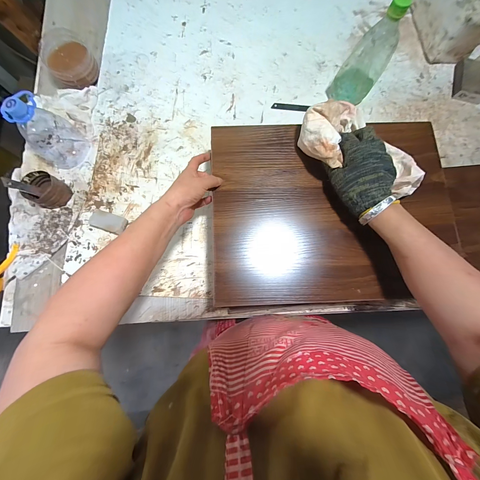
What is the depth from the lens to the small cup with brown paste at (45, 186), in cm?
44.6
